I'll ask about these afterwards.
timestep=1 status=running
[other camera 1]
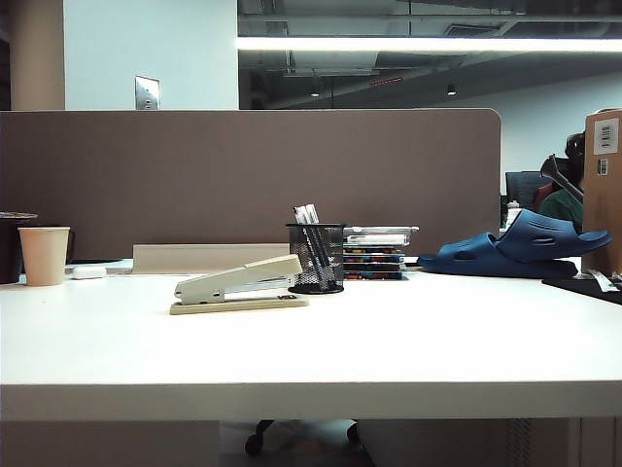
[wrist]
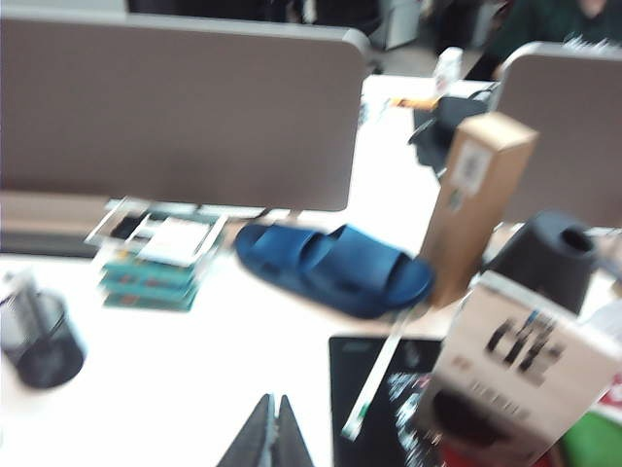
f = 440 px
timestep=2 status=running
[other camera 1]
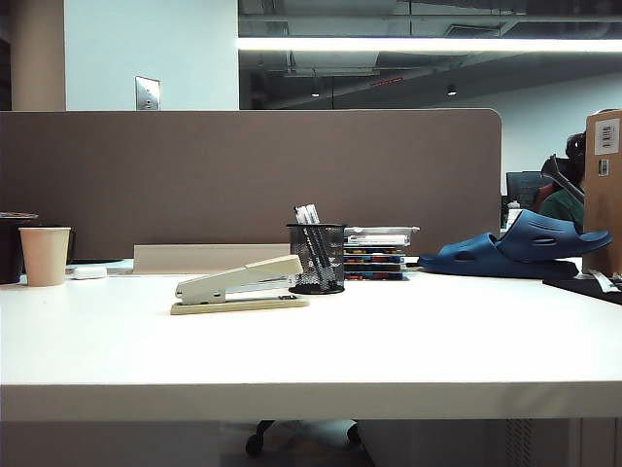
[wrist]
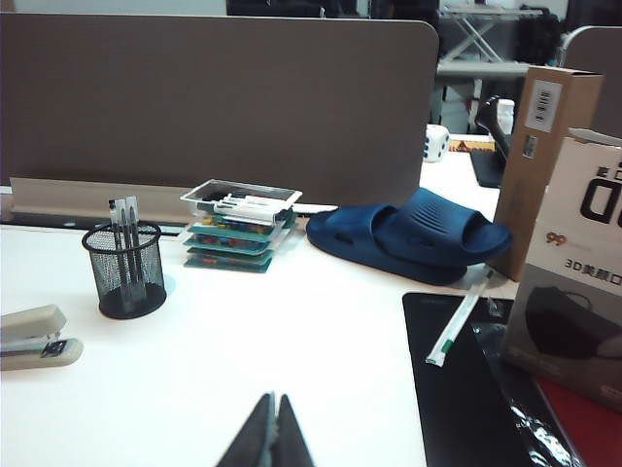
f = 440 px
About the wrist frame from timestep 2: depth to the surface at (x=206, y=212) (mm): 710
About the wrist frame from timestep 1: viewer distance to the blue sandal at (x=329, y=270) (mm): 633
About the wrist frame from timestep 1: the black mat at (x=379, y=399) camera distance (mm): 564
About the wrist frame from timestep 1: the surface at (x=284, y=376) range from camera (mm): 587
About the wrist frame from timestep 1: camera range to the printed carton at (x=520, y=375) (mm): 393
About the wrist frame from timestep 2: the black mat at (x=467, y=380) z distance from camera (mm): 472
